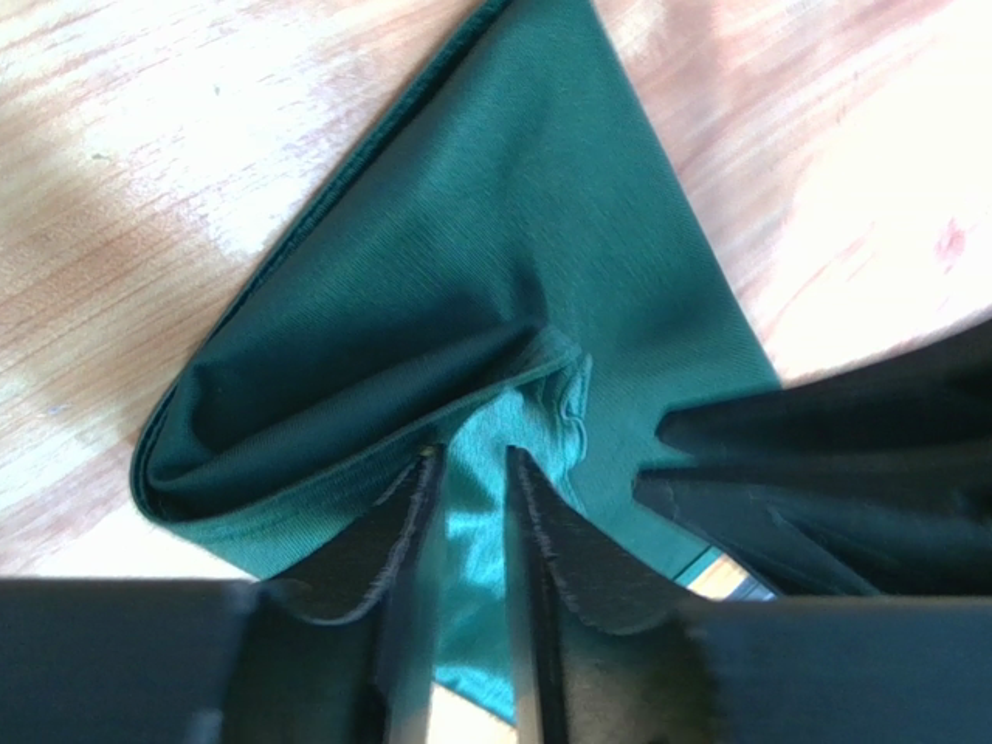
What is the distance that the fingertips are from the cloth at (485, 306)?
47 mm
